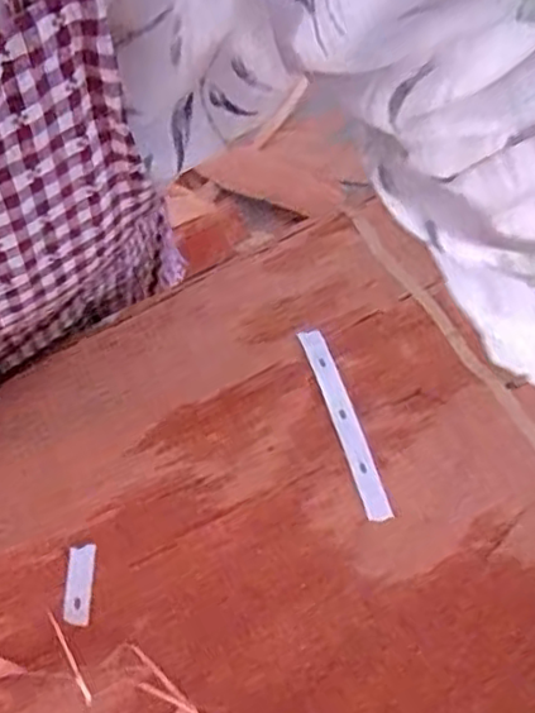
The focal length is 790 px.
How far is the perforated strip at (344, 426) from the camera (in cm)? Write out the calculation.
Opposite edges: (310, 331), (384, 521)
Physical size ~ 12.0 cm
Size in the image = sqrt((384 - 310)**2 + (521 - 331)**2) = 204 px
Depth = focal length * physical size / size in the image = 790 * 12.0 / 204 = 46.5 cm
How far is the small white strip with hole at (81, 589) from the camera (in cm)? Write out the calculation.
Opposite edges: (84, 543), (75, 626)
Physical size ~ 4.5 cm
Size in the image = sqrt((84 - 75)**2 + (626 - 543)**2) = 83 px
Depth = focal length * physical size / size in the image = 790 * 4.5 / 83 = 42.8 cm
